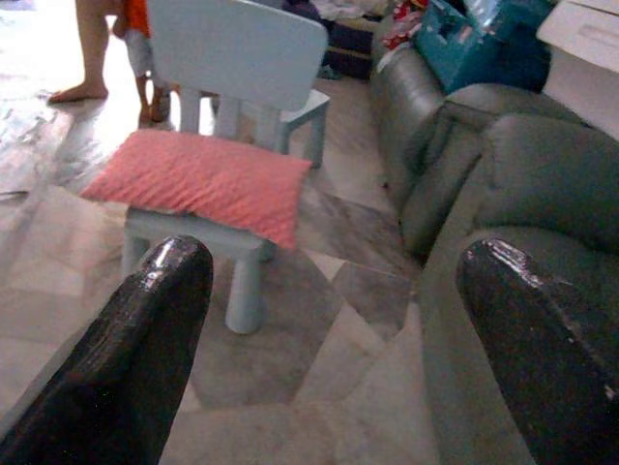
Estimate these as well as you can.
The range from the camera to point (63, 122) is 138.7 cm.
